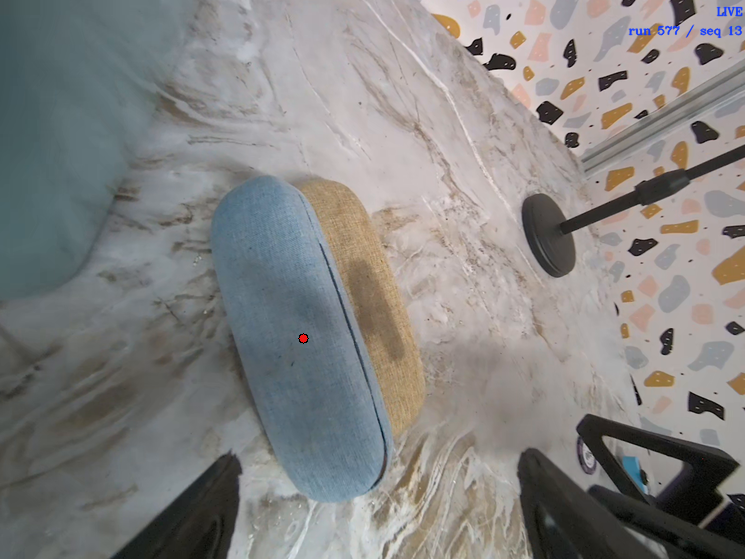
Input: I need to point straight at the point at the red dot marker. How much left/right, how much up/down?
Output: left by 3.5 centimetres; up by 0.2 centimetres
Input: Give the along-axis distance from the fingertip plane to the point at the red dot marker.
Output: roughly 6.1 centimetres
